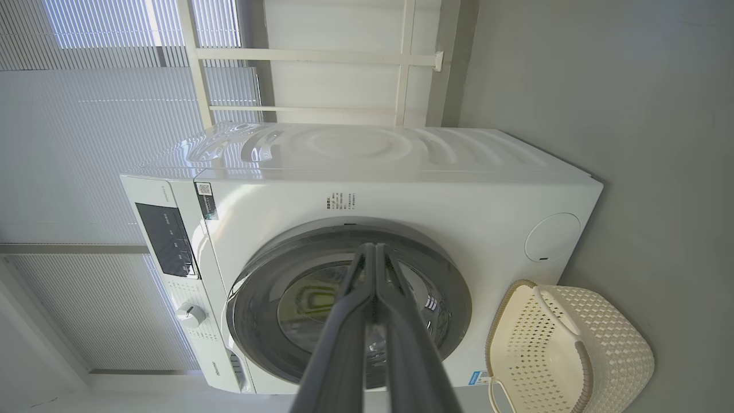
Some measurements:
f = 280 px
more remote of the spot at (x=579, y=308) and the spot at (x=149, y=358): spot at (x=149, y=358)
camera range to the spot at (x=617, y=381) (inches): 13.4
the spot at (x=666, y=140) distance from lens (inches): 14.4
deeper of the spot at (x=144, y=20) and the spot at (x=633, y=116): spot at (x=144, y=20)
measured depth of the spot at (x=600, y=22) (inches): 18.2
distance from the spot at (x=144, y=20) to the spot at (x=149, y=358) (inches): 82.7
